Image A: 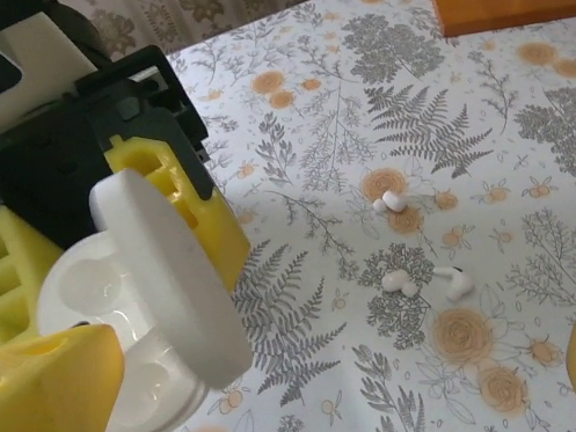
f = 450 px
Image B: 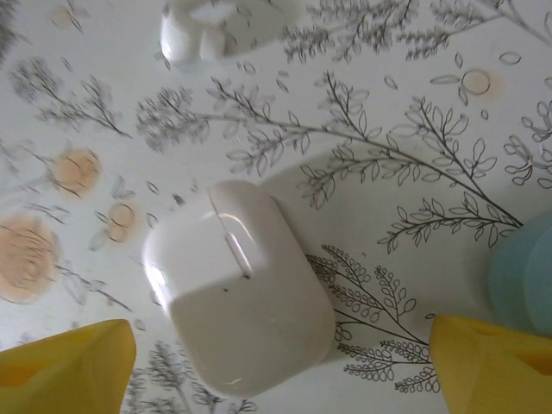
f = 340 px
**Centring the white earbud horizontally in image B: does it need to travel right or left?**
right

